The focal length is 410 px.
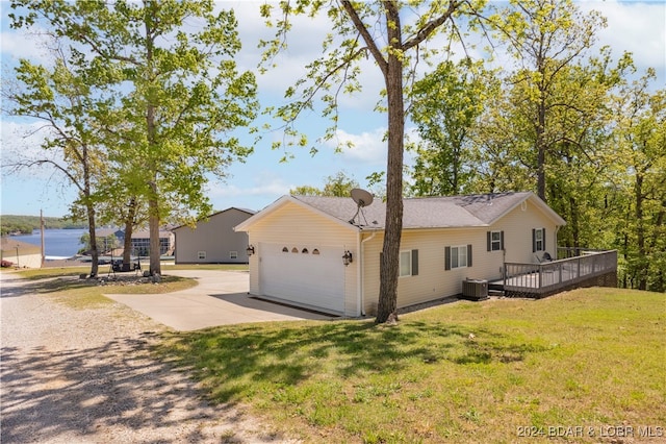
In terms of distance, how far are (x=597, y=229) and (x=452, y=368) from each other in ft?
95.3

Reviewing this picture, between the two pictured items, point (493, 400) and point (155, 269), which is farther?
point (155, 269)

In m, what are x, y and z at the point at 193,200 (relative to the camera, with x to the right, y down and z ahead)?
(-7.02, -1.07, 20.55)

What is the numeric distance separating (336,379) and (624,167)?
86.1 ft

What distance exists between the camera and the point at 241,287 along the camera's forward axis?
19.5 meters

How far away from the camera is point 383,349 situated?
7.69 meters

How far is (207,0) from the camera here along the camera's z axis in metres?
20.7

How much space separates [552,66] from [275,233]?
20.6 metres

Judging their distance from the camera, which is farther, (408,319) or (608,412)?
(408,319)

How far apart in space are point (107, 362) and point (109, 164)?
1836 centimetres

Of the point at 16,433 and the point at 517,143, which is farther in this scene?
the point at 517,143

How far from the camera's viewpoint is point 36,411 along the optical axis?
5.54 metres

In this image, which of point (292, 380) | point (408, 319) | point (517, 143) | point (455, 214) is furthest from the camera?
point (517, 143)

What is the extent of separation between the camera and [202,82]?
66.5ft

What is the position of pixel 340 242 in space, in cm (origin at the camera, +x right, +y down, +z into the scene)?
(26, 67, 1350)

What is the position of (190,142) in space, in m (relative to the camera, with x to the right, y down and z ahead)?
(-6.96, -3.90, 20.08)

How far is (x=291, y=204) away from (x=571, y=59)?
21.4m

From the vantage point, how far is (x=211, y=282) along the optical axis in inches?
826

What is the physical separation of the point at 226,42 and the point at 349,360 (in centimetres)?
1902

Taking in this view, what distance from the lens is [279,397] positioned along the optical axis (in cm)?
564

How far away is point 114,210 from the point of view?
25.0 metres

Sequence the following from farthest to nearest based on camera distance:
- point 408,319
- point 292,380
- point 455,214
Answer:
point 455,214 > point 408,319 > point 292,380

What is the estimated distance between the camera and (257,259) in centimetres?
1697
